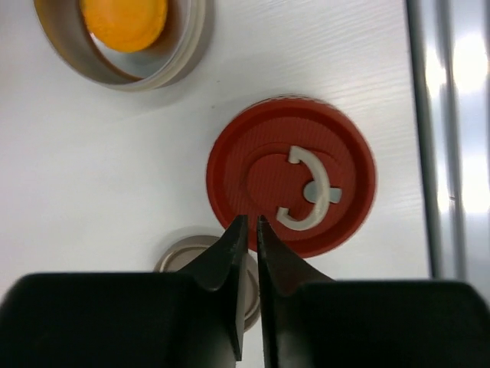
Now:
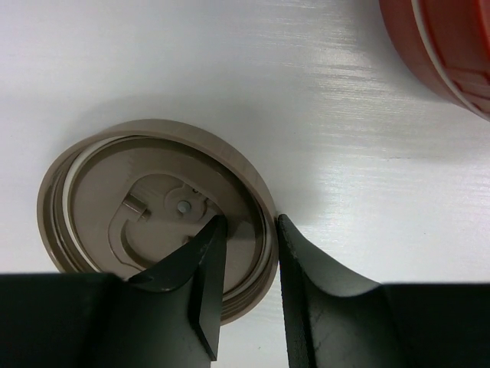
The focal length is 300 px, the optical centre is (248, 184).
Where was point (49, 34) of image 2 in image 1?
[132, 237]
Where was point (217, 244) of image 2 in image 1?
on the gripper
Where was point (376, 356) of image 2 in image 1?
on the gripper
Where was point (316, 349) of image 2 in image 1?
on the gripper
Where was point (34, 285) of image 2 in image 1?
on the gripper
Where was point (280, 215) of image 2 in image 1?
on the gripper
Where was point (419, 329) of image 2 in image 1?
on the gripper
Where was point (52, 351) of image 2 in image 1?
on the gripper
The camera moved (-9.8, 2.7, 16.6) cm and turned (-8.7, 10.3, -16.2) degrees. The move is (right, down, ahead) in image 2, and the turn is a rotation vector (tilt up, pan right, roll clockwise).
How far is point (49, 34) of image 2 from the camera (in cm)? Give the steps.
Match in image 1: (132, 237)
Lens distortion: small
With the camera's turn undone = (132, 237) rotated by (8.7, -10.3, 16.2) degrees = (61, 149)
Shift in y = 149 − 34 = 115 px
Pixels from centre = 149 − 184 = -35 px
Depth = (focal length × move down − pixels from centre × move ahead) ÷ shift = (300 × 2.7 − (-35) × 16.6) ÷ 115 = (810 − (-581)) ÷ 115 = 1391 ÷ 115 = 12.1 cm
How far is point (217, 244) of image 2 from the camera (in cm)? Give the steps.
Match in image 1: it moves with the camera, so can't triangulate
Depth by eye ≈ 10.3 cm
